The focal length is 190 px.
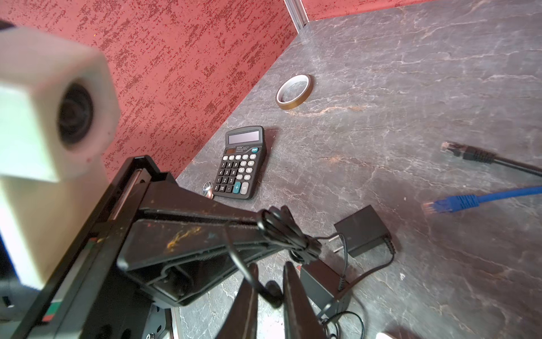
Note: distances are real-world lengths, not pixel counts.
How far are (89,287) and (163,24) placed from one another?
589mm

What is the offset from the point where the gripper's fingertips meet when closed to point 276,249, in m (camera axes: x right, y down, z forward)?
(0.006, -0.005, 0.014)

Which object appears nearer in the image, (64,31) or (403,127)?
(403,127)

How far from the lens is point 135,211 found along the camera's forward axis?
0.099 m

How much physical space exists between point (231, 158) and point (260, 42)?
0.421 m

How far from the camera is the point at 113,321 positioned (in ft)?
0.257

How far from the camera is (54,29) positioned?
394 millimetres

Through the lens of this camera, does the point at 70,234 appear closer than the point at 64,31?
Yes

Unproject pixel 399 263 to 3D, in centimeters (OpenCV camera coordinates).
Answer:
(13.9, 9.8, 20.1)

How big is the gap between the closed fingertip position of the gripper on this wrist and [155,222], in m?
0.059

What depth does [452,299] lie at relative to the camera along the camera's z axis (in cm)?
16.9

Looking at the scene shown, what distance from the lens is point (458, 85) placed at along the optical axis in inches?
10.12

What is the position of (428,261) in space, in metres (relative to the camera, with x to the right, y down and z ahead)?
(0.160, 0.091, 0.189)

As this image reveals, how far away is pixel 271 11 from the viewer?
2.004 feet

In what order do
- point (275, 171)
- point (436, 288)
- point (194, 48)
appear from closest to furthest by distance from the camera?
1. point (436, 288)
2. point (275, 171)
3. point (194, 48)

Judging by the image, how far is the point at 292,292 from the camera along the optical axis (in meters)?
0.072

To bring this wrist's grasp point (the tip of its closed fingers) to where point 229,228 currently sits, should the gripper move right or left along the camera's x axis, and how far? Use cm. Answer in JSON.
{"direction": "left", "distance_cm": 1.9}

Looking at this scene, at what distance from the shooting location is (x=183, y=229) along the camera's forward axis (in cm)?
9.6

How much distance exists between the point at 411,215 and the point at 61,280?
28.5cm

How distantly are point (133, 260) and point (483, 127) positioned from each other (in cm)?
34.5

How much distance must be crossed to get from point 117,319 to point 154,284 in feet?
0.055

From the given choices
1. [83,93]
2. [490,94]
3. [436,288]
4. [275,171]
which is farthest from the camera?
[275,171]

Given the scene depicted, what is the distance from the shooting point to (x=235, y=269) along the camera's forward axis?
4.65 inches

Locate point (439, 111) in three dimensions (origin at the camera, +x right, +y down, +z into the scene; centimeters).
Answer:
(23.0, -6.7, 25.4)

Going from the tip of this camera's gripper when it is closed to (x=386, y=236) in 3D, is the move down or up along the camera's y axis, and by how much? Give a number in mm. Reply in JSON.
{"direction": "down", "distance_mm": 22}

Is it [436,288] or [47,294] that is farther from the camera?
[436,288]

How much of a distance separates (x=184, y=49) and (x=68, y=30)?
0.233 metres
